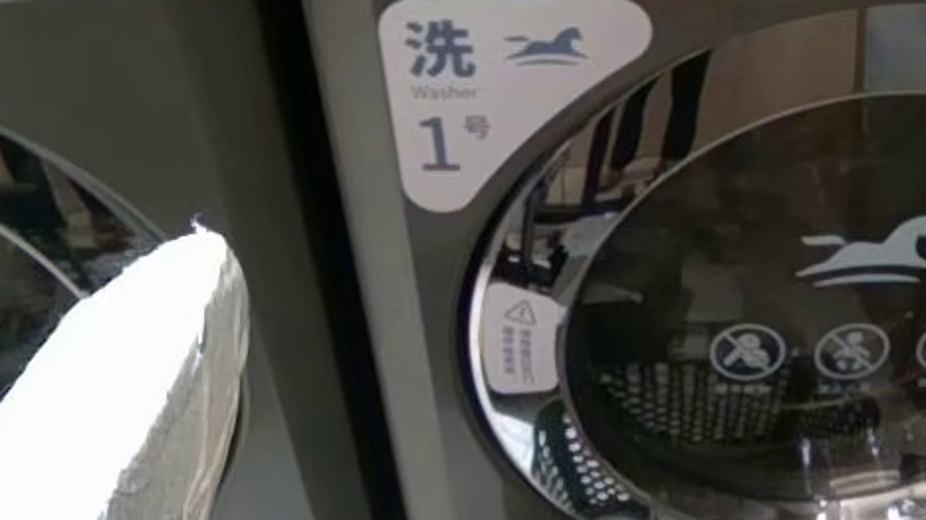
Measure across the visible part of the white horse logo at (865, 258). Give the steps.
True size ≈ 8.3 cm
Opposite edges: (799, 271), (920, 248)
Apparent size = √((920 − 799)² + (271 − 248)²) = 123 px
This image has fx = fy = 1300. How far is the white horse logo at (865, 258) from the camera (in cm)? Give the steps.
Depth = focal length × true size ÷ apparent size = 1300 × 8.3 ÷ 123 = 87.7 cm
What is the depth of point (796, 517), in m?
1.033
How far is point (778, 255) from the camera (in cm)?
86.0
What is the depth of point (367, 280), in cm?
88.0
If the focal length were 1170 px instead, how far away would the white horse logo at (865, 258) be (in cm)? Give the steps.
Depth = focal length × true size ÷ apparent size = 1170 × 8.3 ÷ 123 = 79.0 cm
